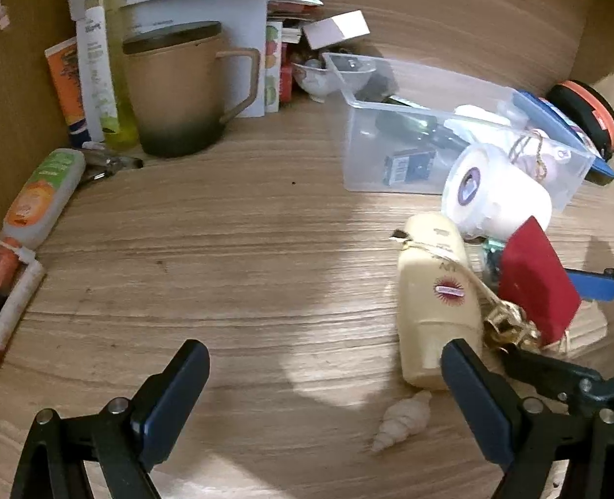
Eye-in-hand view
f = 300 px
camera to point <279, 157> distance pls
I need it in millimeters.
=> Approximately 249 millimeters.
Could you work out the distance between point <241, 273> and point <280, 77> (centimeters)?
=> Roughly 23.0 centimeters in a straight line.
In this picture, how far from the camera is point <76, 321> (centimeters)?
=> Estimated at 13.5 centimeters.
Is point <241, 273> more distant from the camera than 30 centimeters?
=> Nope
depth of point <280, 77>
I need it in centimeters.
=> It's roughly 28.3 centimeters from the lens.
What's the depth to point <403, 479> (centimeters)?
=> Maybe 9.5 centimeters.
